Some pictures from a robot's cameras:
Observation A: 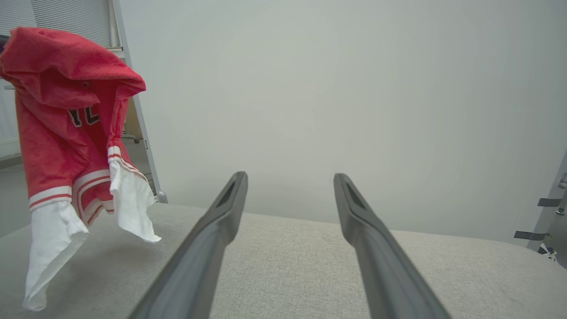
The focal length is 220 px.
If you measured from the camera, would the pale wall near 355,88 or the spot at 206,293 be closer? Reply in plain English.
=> Should be the spot at 206,293.
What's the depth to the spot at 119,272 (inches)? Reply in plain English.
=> It's roughly 12.6 inches from the lens.
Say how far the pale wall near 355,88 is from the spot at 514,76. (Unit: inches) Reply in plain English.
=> Just about 12.5 inches.
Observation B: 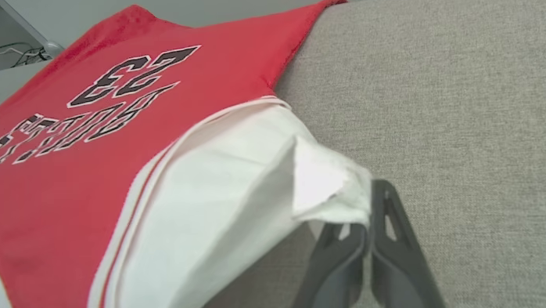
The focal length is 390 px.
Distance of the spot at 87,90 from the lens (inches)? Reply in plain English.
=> About 14.4 inches from the camera.
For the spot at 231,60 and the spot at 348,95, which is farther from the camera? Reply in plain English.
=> The spot at 231,60 is more distant.
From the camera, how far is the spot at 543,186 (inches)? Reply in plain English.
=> Roughly 6.3 inches from the viewpoint.
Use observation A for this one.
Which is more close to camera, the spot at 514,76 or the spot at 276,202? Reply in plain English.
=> Should be the spot at 514,76.
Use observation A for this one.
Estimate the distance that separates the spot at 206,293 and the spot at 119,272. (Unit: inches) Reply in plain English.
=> Just about 14.4 inches.
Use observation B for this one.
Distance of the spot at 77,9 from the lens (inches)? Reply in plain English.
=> About 30.3 inches from the camera.
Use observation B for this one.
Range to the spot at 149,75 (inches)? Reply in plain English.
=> 13.4 inches or so.
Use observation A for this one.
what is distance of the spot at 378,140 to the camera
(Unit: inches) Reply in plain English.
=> Depth: 21.7 inches.
